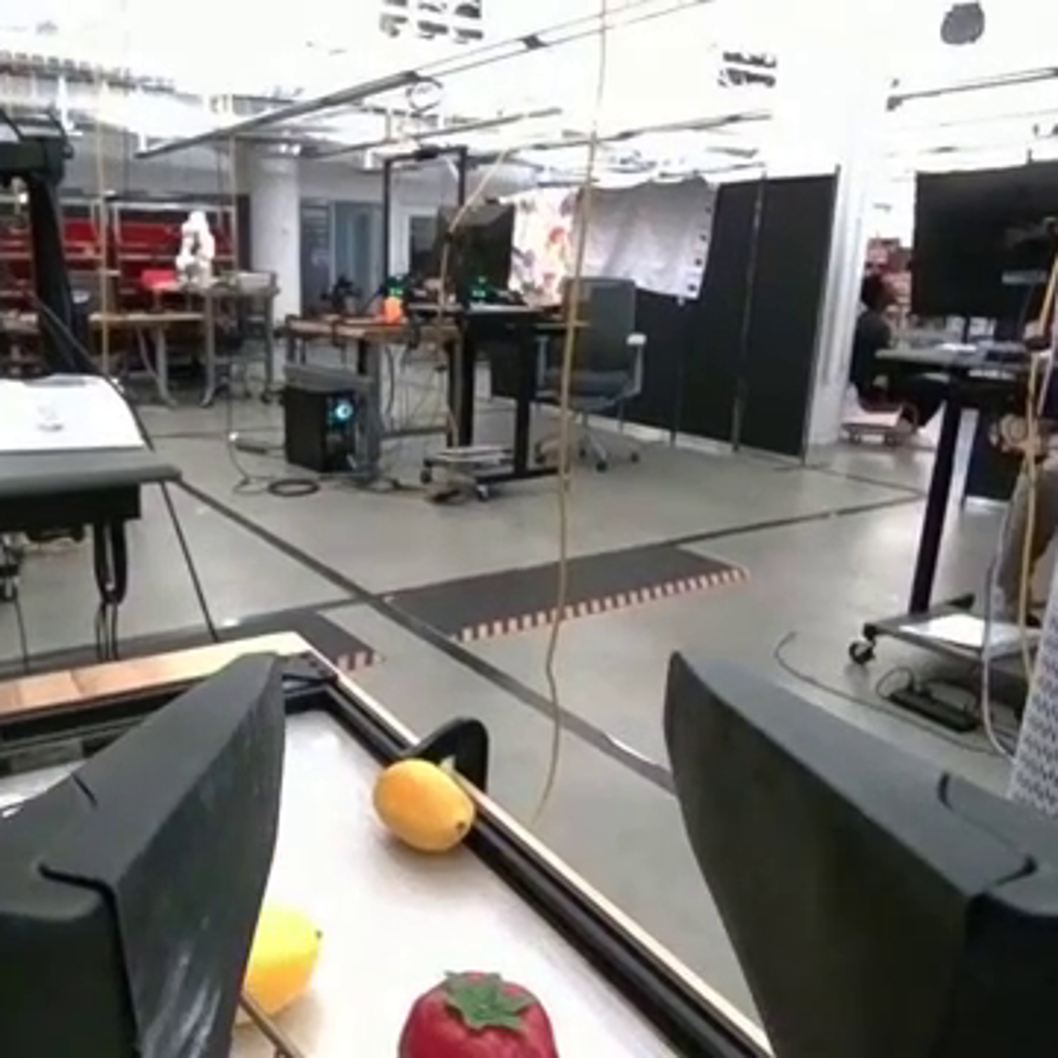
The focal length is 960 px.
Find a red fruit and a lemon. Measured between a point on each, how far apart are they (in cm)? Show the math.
Red fruit: at (477, 1015), depth ≈ 40.8 cm
Lemon: at (424, 806), depth ≈ 61.5 cm
Difference in the image plane ≈ 3.5 cm
Depth difference = 61.5 − 40.8 = 20.7 cm
Distance = √(difference in the image plane² + depth difference²) = √(3.5² + 20.7²) = 21.0 cm
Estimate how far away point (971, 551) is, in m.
3.537
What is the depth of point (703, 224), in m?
5.451
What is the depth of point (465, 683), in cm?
289.0
